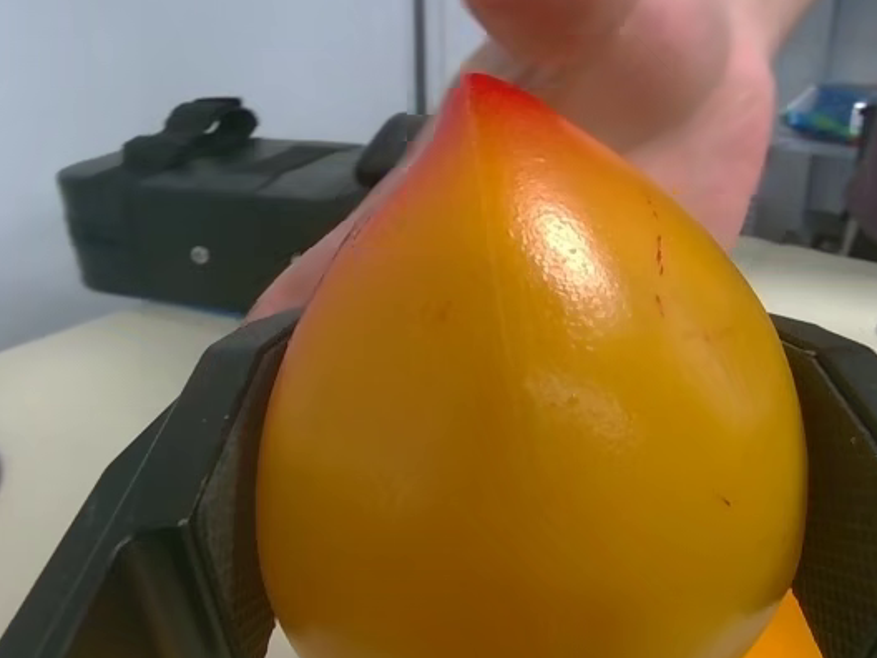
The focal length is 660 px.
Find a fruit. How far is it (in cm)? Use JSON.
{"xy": [535, 464], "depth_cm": 5.8}
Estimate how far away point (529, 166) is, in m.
0.068
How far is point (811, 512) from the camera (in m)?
0.074
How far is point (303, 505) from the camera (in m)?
0.065
